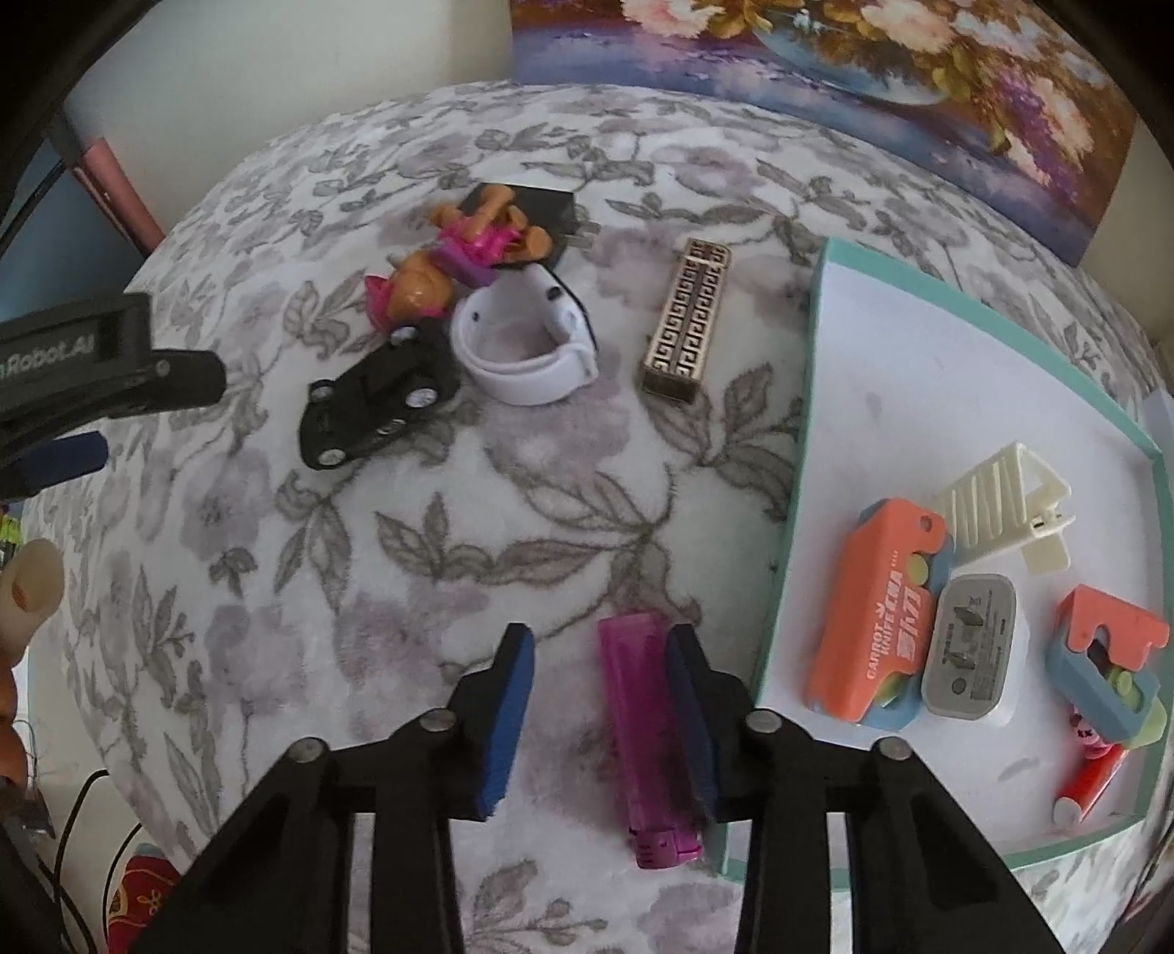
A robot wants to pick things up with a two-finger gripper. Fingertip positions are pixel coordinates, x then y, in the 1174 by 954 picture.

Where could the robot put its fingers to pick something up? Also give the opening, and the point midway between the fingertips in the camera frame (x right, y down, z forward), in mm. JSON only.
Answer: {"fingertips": [[641, 305], [742, 329]], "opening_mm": 42, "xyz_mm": [39, -81, 166]}

